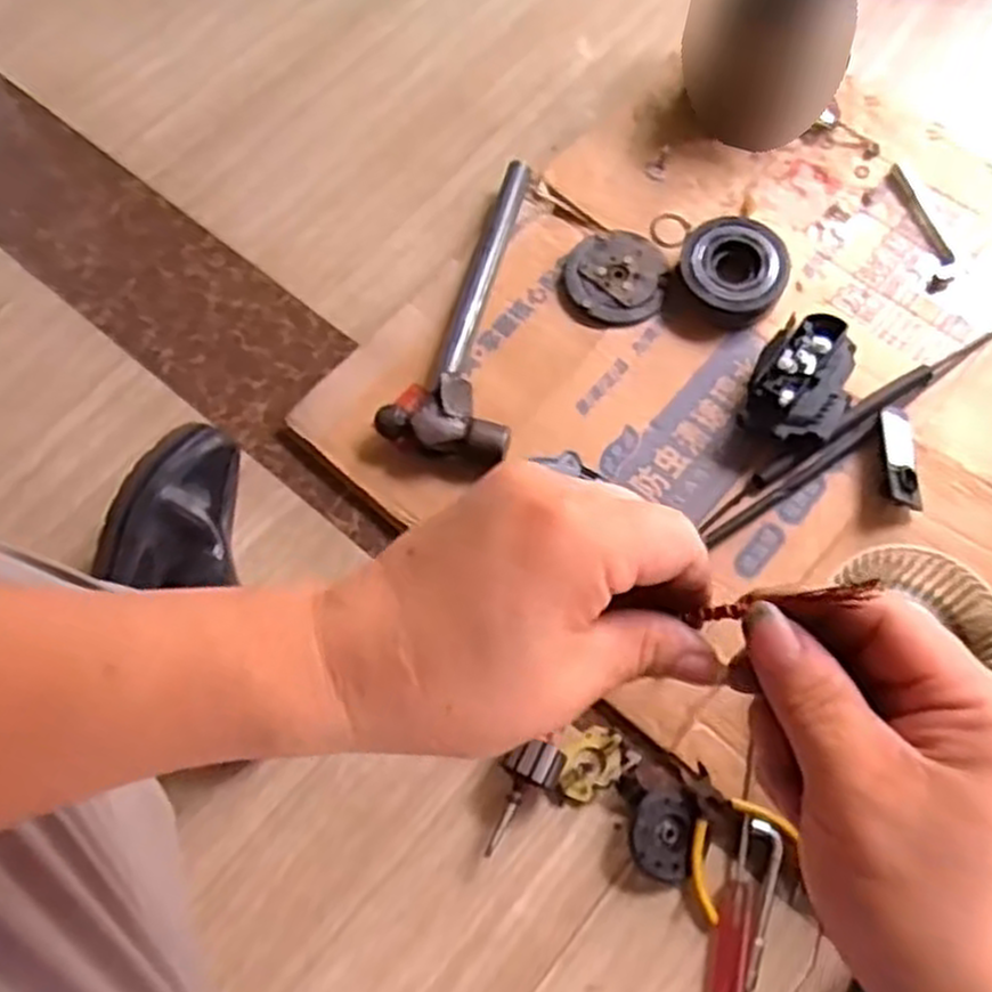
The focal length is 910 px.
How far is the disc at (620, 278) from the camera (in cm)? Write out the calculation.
Opposite edges: (560, 279), (666, 279)
Actual size across the line of sight ≈ 10.8 cm
Apparent size = 666 - 560 = 106 px
Distance = focal length * actual size / apparent size = 910 * 10.8 / 106 = 92.7 cm
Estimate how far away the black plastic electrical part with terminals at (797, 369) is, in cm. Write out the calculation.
Opposite edges: (794, 317), (794, 441)
Actual size across the line of sight ≈ 11.6 cm
Apparent size = 441 - 317 = 124 px
Distance = focal length * actual size / apparent size = 910 * 11.6 / 124 = 85.1 cm
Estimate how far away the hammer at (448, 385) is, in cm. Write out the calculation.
Opposite edges: (527, 166), (383, 437)
Actual size across the line of sight ≈ 30.4 cm
Apparent size = sqrt((527 - 383)^2 + (437 - 166)^2) = 307 px
Distance = focal length * actual size / apparent size = 910 * 30.4 / 307 = 90.1 cm
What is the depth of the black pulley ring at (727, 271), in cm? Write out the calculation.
Opposite edges: (677, 269), (790, 269)
Actual size across the line of sight ≈ 11.3 cm
Apparent size = 790 - 677 = 113 px
Distance = focal length * actual size / apparent size = 910 * 11.3 / 113 = 91.0 cm
